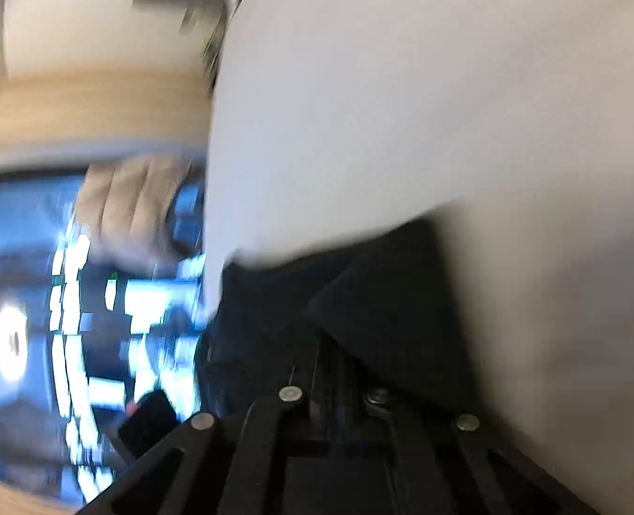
Say the depth of the spot at pixel [105, 354].
[A] 2.9 feet
[B] 1.3 feet
[C] 6.2 feet
Answer:
C
Distance of the spot at pixel [176, 232] from the lens?
[A] 4.1 feet
[B] 6.5 feet
Answer:
A
Find the distance between the spot at pixel [176, 232] and the spot at pixel [207, 120].
[A] 2.3 feet
[B] 3.4 feet
Answer:
A
Is the spot at pixel [124, 240] more in the foreground than the spot at pixel [207, 120]?
[A] No
[B] Yes
Answer:
B
I'd like the distance from the camera to the spot at pixel [278, 117].
[A] 0.8 feet
[B] 1.7 feet
[C] 3.6 feet
Answer:
A
What's the camera depth reading for the spot at pixel [202, 160]?
[A] 4.6 feet
[B] 2.2 feet
Answer:
A
Tell me the distance between the camera and the spot at pixel [400, 23].
[A] 0.2 feet
[B] 1.0 feet
[C] 0.4 feet
[D] 0.6 feet
Answer:
C
